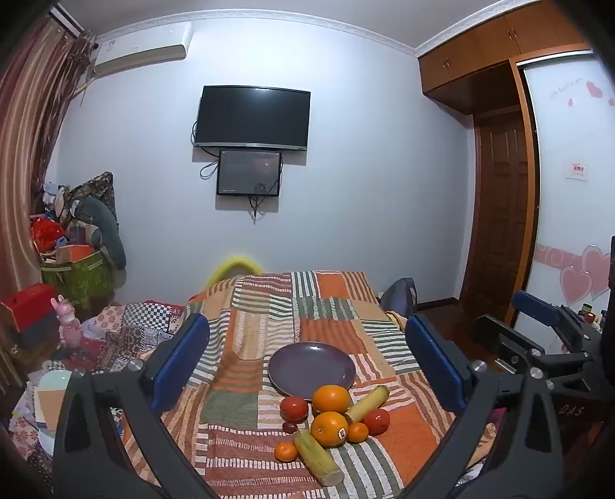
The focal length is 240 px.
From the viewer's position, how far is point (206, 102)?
1.206 m

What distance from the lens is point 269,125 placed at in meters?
1.345

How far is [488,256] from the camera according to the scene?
5.670 ft

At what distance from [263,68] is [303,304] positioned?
158.2 cm

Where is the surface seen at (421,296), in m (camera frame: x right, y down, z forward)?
(1.080, 0.464, 2.033)

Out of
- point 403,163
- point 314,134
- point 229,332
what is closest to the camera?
point 229,332

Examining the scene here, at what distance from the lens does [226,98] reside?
1.234 m

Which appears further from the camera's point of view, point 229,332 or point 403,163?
point 403,163

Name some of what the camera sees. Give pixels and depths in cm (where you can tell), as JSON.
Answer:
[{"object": "sticker", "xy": [342, 433], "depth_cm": 27.6}, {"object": "pink toy", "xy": [69, 323]}, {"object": "striped bedspread", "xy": [250, 384], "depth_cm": 42.9}, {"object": "wardrobe", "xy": [569, 192]}, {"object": "empty purple plate", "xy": [311, 367], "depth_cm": 49.8}]

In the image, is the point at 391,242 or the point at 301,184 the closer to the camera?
the point at 301,184

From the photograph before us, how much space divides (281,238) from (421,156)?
53.19 inches

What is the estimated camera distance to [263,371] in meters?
0.465

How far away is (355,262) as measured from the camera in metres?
1.767

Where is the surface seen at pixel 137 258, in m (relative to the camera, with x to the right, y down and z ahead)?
(-1.200, 0.079, 1.350)

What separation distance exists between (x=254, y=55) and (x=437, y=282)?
2.525m

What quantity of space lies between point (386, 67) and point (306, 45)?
0.706 meters

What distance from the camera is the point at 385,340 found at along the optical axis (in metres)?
0.614

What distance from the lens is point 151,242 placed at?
53.53 inches
